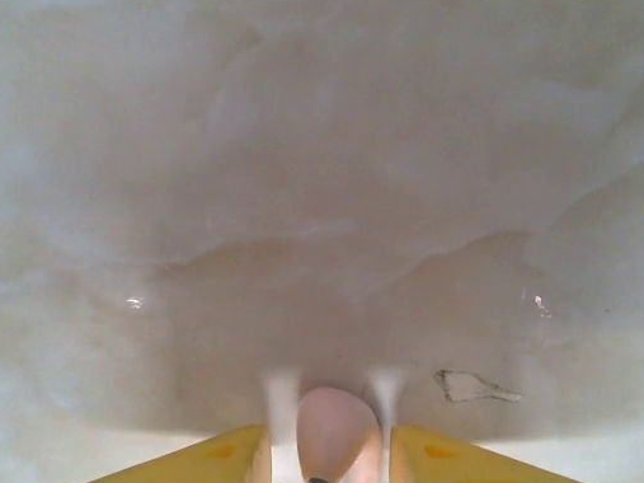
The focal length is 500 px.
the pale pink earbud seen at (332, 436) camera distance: 8.5 cm.
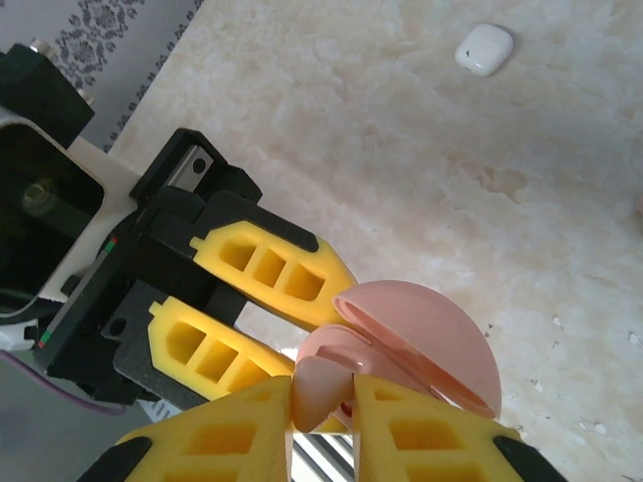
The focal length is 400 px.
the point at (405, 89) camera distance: 41.9 cm.
